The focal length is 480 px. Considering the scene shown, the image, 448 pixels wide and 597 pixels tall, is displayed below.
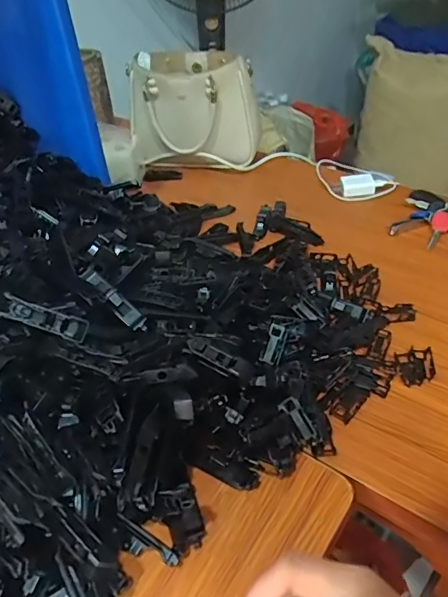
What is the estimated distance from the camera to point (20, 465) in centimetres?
33.0

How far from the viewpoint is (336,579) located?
0.846ft

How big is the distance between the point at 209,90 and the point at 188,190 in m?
0.163

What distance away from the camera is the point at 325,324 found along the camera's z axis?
52.5 centimetres

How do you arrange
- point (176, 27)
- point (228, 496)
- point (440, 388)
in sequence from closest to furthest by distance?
point (228, 496) → point (440, 388) → point (176, 27)

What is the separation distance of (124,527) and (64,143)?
453 mm

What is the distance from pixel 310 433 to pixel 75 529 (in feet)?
0.656

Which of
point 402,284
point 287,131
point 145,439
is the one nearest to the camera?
point 145,439

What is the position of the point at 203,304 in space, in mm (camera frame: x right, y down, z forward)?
(-21, 6, 474)

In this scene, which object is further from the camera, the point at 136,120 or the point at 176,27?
the point at 176,27

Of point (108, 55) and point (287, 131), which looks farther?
point (108, 55)

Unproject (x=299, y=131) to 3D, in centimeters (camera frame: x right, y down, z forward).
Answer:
(17.0, -37.7, 108.0)

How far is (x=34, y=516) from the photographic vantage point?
302 millimetres

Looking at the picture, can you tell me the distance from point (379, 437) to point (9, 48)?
1.844 feet

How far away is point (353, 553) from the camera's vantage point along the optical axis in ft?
2.358

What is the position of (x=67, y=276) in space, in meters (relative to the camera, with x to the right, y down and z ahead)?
(-0.140, -0.020, 0.430)

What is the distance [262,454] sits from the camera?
40.0 cm

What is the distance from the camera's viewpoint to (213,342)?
43.2cm

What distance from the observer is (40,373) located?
1.289 feet

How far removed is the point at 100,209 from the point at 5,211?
0.109 metres

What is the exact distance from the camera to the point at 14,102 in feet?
1.928

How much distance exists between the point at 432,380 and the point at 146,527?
0.966ft

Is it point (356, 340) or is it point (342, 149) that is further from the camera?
point (342, 149)
